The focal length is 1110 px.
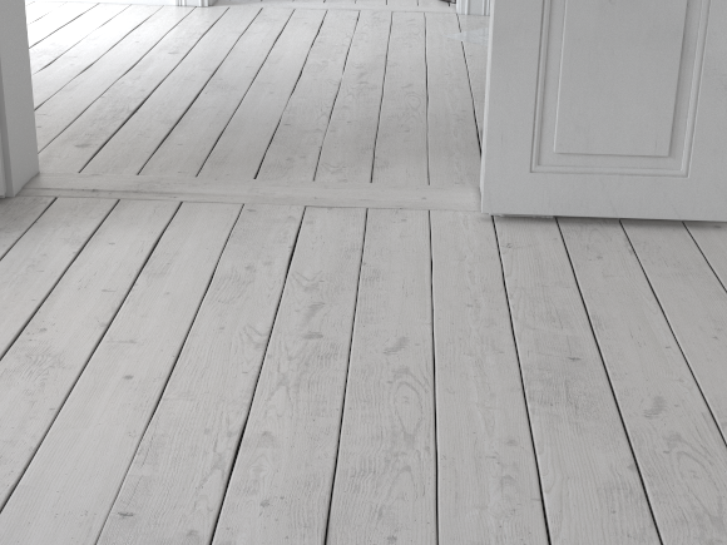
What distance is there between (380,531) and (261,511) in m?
0.19

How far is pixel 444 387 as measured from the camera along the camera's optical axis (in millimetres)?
2171

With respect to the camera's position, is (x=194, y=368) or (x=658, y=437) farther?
(x=194, y=368)

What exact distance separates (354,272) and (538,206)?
0.60 meters

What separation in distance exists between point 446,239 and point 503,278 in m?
0.23

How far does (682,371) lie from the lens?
2.25 meters

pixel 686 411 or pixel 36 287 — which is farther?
pixel 36 287

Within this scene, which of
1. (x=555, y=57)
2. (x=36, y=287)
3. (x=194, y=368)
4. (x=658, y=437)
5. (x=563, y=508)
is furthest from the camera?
(x=555, y=57)

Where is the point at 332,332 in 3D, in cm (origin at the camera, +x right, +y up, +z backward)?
(-7, -13, -238)

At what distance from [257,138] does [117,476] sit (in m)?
1.96

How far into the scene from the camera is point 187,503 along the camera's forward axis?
1.82 meters

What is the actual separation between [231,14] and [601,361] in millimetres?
3912

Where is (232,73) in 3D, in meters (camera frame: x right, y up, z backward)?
(-0.54, 0.81, -4.52)

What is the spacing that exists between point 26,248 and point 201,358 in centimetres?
76

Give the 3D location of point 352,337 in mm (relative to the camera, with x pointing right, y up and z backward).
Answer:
(-22, -137, -2363)

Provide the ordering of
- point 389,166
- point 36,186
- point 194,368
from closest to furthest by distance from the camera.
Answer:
point 194,368, point 36,186, point 389,166

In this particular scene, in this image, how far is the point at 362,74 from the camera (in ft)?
14.9

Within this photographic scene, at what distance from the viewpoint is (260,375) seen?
2.21m

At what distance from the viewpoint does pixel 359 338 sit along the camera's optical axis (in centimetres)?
235

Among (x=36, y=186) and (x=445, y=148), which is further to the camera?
(x=445, y=148)

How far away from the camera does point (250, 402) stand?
6.92ft

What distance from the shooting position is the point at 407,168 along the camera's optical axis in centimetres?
341

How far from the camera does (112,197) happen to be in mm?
3120
